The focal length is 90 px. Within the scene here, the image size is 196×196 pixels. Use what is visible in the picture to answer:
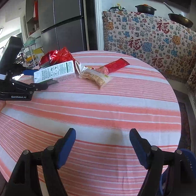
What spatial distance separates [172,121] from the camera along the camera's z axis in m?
0.131

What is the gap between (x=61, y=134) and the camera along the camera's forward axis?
13.2cm

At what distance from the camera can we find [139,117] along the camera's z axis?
146mm

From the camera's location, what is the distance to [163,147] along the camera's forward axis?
9.9 cm

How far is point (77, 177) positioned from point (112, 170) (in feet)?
0.148

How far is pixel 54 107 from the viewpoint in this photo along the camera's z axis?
17.9cm

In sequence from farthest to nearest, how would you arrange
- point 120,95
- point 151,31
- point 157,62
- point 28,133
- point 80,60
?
1. point 157,62
2. point 151,31
3. point 80,60
4. point 120,95
5. point 28,133

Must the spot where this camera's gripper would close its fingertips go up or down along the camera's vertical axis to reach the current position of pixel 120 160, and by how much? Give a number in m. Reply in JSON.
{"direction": "down", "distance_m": 0.036}

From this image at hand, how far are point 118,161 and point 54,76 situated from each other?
23.6 cm

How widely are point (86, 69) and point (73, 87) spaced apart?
6.6cm

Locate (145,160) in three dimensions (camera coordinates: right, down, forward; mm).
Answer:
(40, 53, 59)

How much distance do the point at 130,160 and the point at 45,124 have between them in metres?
0.150

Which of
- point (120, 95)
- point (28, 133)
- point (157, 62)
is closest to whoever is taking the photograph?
point (28, 133)

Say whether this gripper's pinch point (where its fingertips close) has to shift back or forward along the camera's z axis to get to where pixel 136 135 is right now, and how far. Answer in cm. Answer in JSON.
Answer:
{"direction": "back", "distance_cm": 3.7}

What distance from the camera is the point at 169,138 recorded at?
10.8 centimetres

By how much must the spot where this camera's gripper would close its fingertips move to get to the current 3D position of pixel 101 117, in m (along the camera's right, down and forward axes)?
(-0.002, -0.012, 0.027)

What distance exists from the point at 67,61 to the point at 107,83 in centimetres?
13.0

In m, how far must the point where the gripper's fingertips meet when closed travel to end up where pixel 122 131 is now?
0.029

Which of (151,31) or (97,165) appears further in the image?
(151,31)

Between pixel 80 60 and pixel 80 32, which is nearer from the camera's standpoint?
pixel 80 60

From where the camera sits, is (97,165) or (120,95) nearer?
(97,165)

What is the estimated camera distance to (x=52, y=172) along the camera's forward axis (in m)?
0.043

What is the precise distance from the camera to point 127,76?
0.254m

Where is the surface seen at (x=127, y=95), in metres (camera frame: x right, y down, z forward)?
(0.063, -0.006, 0.192)

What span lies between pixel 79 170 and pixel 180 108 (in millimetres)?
1042

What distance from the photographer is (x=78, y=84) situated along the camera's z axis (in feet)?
0.764

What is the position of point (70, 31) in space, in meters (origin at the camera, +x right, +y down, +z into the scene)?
(-0.306, -0.729, 0.805)
